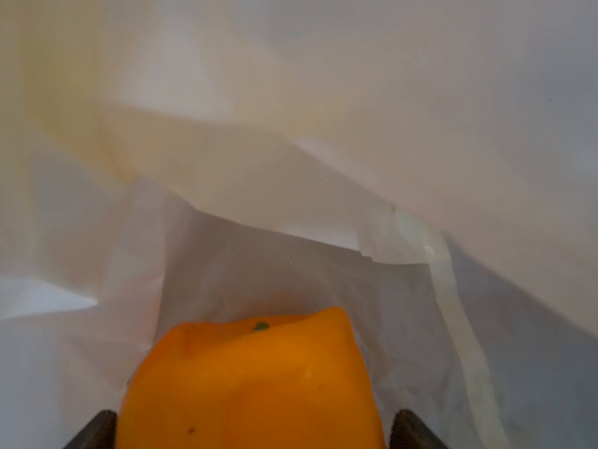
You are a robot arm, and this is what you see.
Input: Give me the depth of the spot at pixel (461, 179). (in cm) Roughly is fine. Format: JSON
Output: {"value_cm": 14}
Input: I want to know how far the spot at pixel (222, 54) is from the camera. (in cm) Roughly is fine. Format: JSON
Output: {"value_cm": 15}
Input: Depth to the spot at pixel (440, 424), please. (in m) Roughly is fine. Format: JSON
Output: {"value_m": 0.13}
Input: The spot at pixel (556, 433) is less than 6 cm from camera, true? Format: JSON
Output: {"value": false}
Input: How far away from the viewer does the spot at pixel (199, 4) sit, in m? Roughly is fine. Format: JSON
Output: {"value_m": 0.16}
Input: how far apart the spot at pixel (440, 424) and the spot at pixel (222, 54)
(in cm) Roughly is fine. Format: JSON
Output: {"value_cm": 16}
